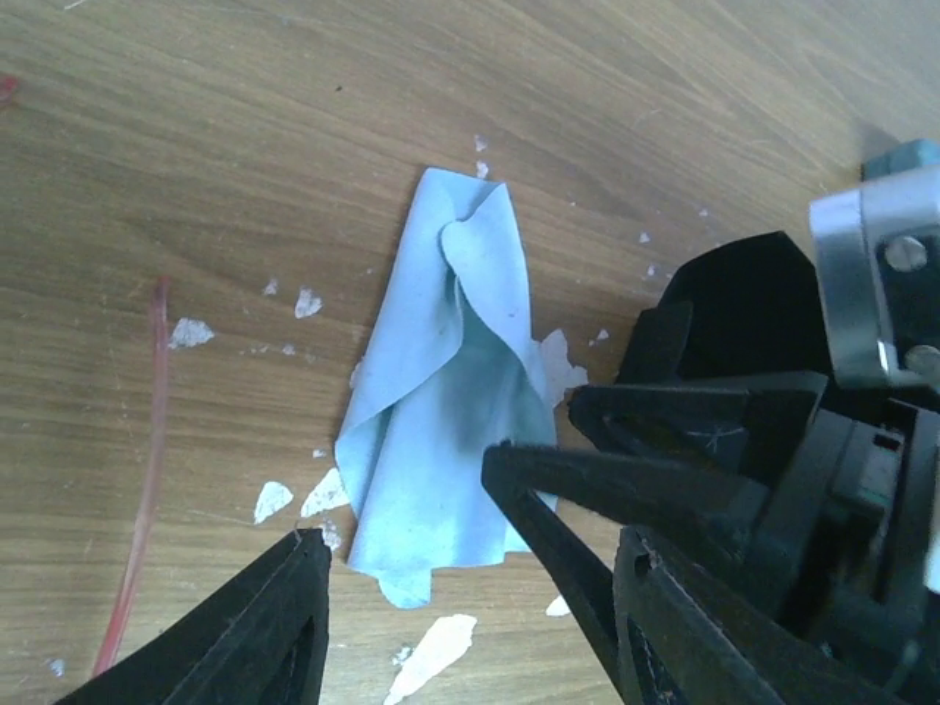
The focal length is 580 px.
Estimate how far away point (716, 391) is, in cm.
17.6
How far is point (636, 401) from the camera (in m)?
0.191
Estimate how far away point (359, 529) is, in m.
0.172
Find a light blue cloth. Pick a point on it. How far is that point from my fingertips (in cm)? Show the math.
Where the fingertips would meet: pixel (472, 565), depth ≈ 9.5 cm
Light blue cloth: pixel (451, 375), depth ≈ 19.1 cm
Forward = object depth - fingertip depth = 19.1 - 9.5 = 9.6 cm
Right of the fingertips ≈ -0.6 cm
Down from the fingertips ≈ -2.9 cm
Total distance = √(forward² + right² + down²) = √(9.6² + (-0.6)² + (-2.9)²) = 10.0 cm
